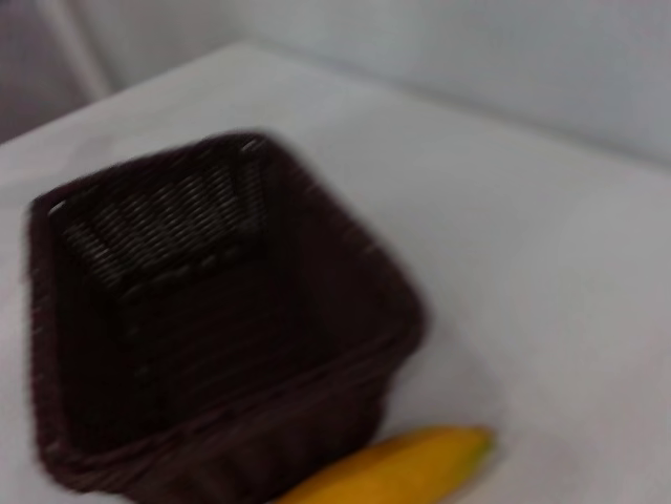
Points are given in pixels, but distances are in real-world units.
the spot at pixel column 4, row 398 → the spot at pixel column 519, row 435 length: 394 mm
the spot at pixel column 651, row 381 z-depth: 422 mm
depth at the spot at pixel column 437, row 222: 594 mm
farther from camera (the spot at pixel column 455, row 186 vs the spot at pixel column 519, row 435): The spot at pixel column 455, row 186
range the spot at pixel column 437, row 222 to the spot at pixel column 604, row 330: 186 mm
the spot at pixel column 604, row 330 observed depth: 461 mm
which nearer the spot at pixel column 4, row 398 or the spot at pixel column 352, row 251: The spot at pixel column 352, row 251
